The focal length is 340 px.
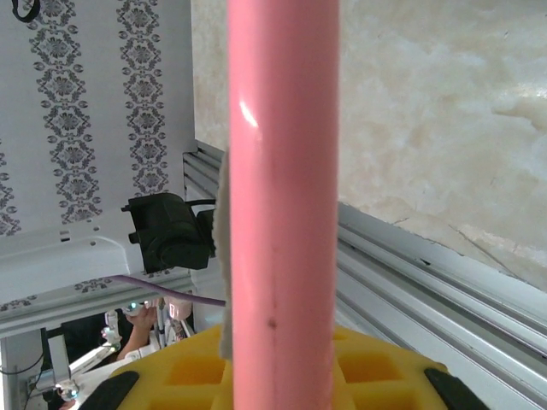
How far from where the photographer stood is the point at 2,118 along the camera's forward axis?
54.1 cm

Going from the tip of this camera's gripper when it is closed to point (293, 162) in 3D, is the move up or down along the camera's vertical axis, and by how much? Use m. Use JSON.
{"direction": "up", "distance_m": 0.041}

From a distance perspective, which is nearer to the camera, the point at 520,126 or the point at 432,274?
the point at 520,126

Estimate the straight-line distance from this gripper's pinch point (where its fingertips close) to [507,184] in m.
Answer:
0.156

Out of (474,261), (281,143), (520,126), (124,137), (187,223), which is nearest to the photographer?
(281,143)

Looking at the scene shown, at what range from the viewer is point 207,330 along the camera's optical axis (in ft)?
0.275

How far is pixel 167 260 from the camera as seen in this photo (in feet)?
1.215

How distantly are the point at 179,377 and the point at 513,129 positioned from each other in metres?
0.191

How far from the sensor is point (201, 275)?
2.325 ft

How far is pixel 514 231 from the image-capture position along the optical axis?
176mm

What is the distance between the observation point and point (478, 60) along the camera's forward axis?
0.180 metres

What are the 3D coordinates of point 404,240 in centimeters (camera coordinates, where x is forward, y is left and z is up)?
(24.4, -9.5, -2.3)

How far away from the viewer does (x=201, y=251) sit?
15.27 inches

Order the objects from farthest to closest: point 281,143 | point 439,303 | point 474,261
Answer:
point 439,303 > point 474,261 > point 281,143

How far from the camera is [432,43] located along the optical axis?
20.1 centimetres

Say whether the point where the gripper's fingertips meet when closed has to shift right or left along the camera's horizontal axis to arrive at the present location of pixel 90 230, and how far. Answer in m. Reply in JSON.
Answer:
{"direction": "left", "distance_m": 0.189}

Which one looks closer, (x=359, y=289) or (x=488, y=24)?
(x=488, y=24)

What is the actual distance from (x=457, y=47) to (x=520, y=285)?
0.137m

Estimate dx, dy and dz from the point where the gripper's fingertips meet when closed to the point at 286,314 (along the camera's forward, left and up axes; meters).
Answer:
(-0.046, -0.001, 0.020)

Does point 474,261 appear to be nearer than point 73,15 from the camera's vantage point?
Yes

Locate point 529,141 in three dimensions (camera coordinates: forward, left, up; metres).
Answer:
(0.165, -0.127, 0.033)

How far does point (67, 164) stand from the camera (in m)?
0.607

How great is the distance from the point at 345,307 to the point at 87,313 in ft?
1.936

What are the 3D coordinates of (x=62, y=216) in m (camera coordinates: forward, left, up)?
(0.630, 0.398, -0.015)

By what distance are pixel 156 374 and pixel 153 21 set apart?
0.681 m

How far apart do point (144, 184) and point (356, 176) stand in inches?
20.93

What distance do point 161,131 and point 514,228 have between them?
63.0 centimetres
